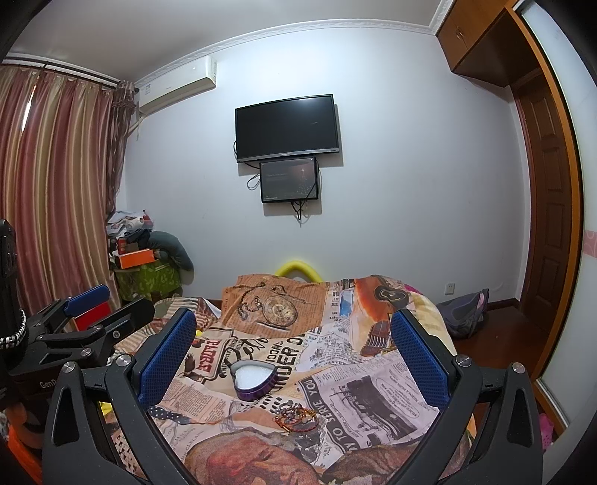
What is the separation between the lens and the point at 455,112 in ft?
4.021

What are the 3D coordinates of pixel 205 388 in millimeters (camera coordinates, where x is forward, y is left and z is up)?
(400, 182, -301)

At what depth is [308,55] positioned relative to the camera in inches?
54.00

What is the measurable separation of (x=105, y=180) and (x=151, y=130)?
66.8 cm

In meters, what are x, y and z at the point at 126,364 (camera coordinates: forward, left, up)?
(0.062, 0.062, -0.044)

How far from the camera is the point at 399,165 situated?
4.666ft

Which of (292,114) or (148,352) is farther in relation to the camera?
(292,114)

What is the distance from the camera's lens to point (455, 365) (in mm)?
62

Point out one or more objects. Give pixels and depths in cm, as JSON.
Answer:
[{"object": "bag", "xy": [466, 313], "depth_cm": 120.2}]

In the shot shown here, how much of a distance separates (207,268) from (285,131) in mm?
1255

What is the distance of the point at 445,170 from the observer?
134.8 centimetres

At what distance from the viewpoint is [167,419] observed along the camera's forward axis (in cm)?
28.8

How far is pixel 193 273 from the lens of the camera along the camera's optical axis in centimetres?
190.8

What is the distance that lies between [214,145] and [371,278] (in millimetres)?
1536

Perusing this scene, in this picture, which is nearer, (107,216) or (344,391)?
(344,391)

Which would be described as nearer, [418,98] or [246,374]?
[246,374]

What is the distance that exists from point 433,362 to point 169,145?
226.0cm

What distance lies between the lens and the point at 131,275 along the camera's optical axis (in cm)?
148.2
